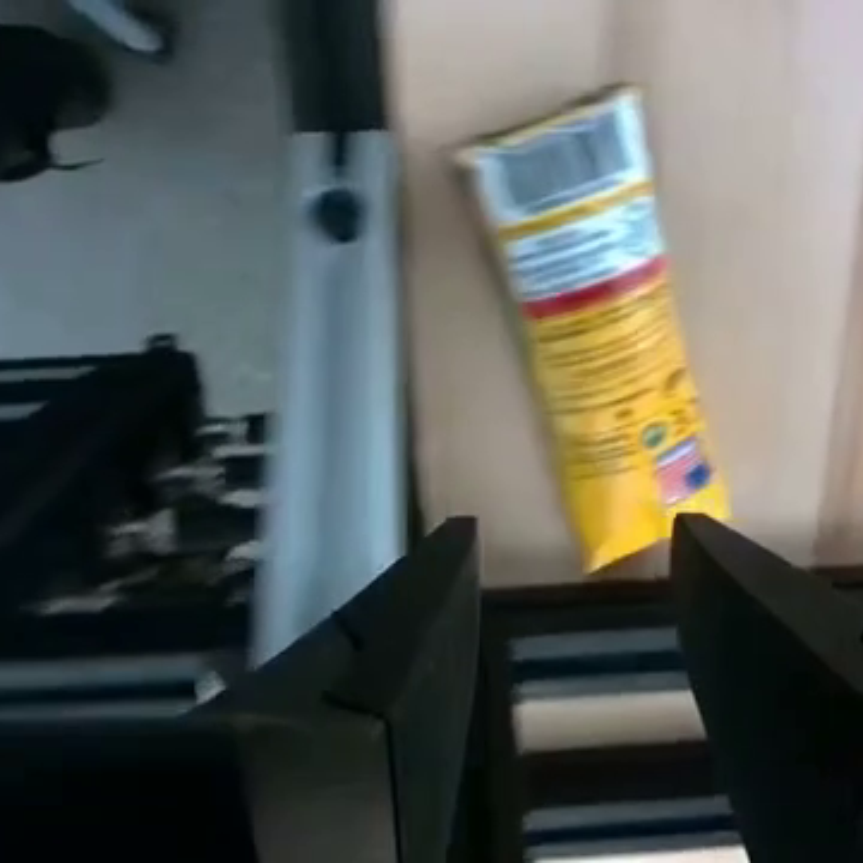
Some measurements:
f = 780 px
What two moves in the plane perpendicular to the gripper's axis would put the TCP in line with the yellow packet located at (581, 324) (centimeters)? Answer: right by 0.1 cm and up by 2.0 cm
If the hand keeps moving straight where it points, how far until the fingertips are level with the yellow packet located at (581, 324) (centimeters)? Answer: 6.2 cm
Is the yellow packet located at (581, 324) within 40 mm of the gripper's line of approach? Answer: yes
